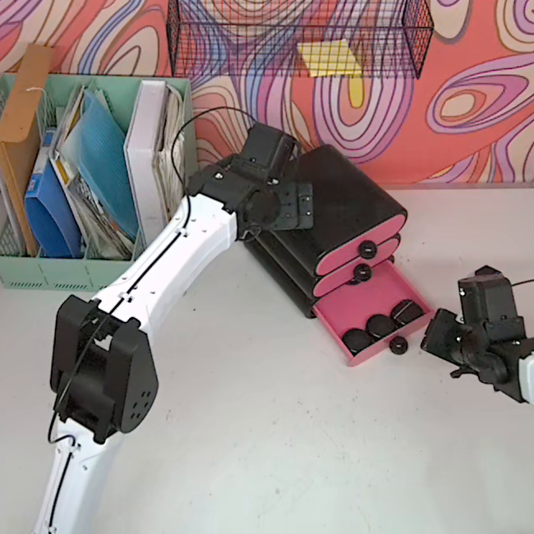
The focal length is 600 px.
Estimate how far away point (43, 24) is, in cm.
99.0
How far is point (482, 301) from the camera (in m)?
0.74
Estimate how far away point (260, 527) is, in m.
0.83
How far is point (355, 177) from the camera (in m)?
1.01
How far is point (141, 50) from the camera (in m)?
1.03
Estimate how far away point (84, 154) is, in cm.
91.9
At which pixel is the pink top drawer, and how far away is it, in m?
(367, 247), 0.929 m
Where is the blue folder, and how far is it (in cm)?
(54, 222), 94.9 cm
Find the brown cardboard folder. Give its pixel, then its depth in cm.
(17, 149), 82.3 cm
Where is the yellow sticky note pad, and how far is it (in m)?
(332, 57), 0.930 m
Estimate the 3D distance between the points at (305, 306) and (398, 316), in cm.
15.6
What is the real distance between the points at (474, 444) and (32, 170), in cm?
79.5
